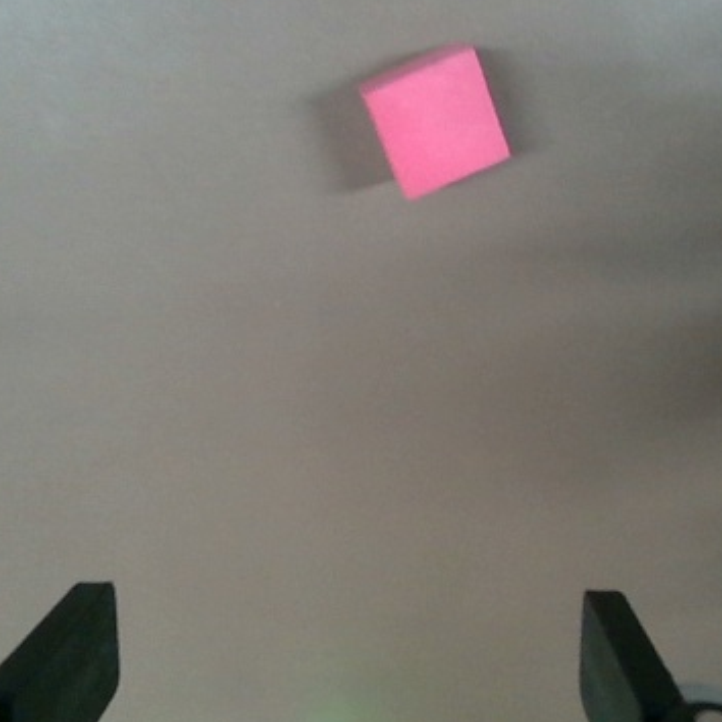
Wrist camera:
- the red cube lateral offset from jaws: Right 30 mm.
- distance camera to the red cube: 405 mm.
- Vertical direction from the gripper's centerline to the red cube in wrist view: Up.
